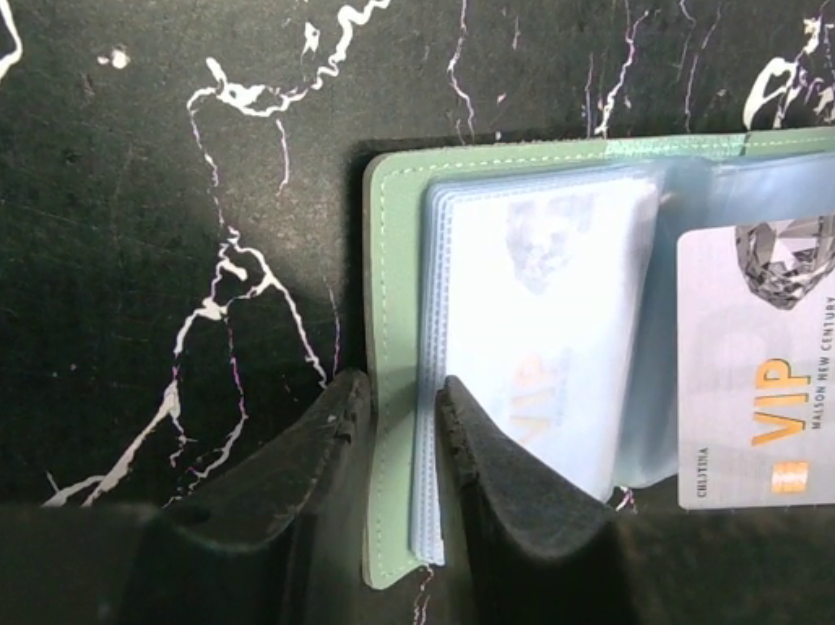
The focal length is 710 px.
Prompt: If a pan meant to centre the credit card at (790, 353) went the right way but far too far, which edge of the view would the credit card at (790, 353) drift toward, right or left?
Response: left

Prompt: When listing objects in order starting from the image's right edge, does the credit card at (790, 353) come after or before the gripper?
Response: before

